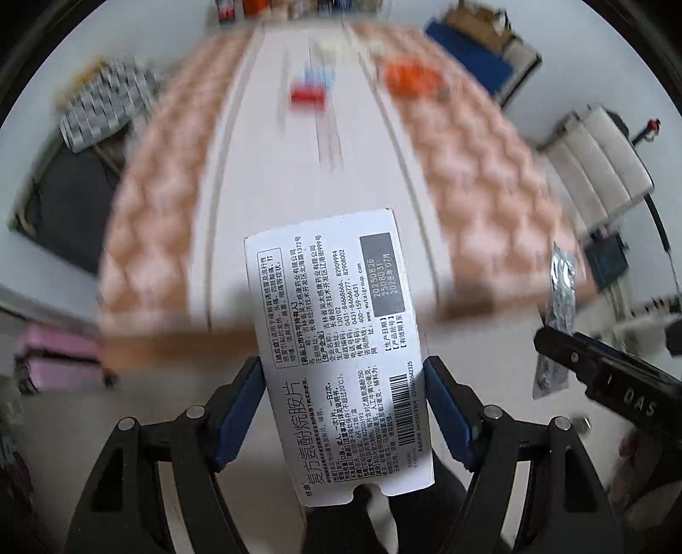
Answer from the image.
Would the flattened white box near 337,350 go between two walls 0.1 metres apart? Yes.
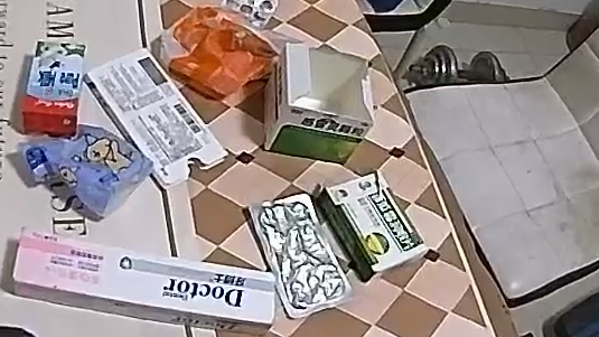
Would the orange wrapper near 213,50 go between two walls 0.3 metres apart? Yes.
